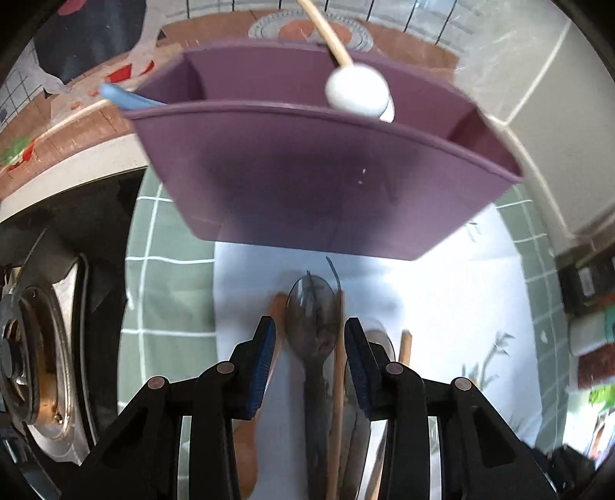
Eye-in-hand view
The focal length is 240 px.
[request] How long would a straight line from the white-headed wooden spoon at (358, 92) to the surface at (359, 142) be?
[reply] Roughly 18 millimeters in a straight line.
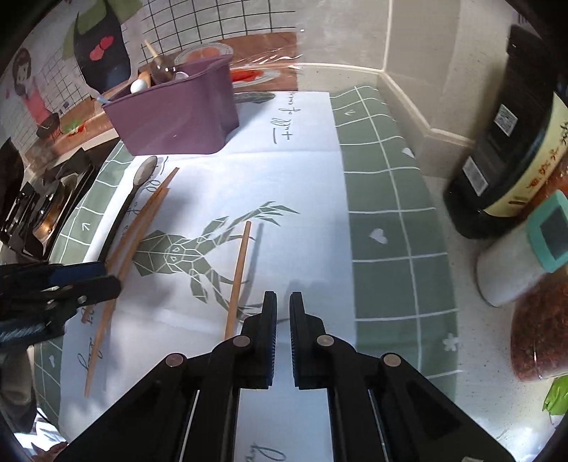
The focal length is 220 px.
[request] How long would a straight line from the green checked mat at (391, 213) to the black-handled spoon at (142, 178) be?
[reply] Roughly 284 millimeters in a straight line.
